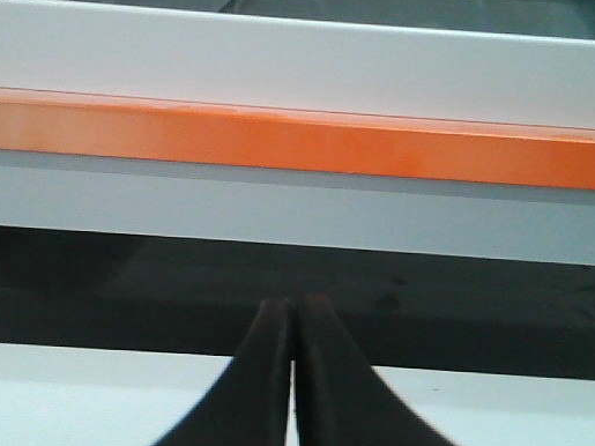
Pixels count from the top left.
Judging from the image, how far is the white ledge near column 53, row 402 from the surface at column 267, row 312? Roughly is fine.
18 cm
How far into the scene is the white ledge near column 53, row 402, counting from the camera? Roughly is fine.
25 cm
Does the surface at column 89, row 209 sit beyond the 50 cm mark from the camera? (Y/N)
N
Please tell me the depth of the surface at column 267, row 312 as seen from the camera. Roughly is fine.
11 cm
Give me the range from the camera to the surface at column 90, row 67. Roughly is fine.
24 cm
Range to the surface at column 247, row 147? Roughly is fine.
23 cm
